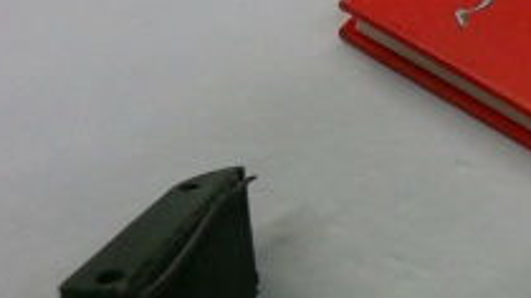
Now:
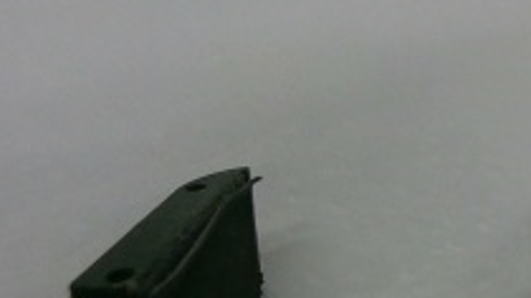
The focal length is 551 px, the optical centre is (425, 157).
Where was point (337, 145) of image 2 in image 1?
[295, 70]
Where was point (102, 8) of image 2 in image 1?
out of view
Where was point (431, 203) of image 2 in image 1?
[393, 114]
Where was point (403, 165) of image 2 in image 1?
[362, 81]
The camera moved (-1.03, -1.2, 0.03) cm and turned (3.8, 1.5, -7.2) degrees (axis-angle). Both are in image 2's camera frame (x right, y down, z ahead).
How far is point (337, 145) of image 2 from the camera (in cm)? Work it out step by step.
Same point in image 1: (295, 70)
Lens distortion: small
Corrected for the turn = (295, 70) rotated by (-3.8, -1.5, 7.2) degrees = (291, 90)
Disparity in y = 90 - 145 = -55 px
Pixels from centre = 90 - 157 = -67 px
Depth = (focal length * move down - pixels from centre * move ahead) / disparity = (551 * (-1.2) - (-67) * 0.03) / (-55) = (-661.2 - (-2.01)) / (-55) = -659.19 / (-55) = 12.0 cm
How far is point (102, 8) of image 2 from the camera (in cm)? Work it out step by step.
Same point in image 1: out of view, so can't triangulate
Estimated depth ≈ 13.3 cm
